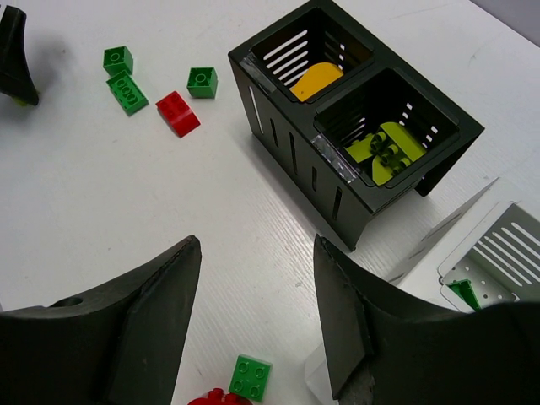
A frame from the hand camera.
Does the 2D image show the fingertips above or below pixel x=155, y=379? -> above
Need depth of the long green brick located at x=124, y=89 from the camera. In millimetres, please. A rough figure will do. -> 446mm
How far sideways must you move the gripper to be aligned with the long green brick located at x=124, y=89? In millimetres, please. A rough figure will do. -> left 195mm
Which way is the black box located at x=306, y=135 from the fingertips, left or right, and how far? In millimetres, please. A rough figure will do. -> right 33mm
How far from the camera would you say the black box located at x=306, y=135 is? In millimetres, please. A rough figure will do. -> 252mm
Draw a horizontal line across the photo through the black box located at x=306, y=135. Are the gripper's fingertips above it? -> no
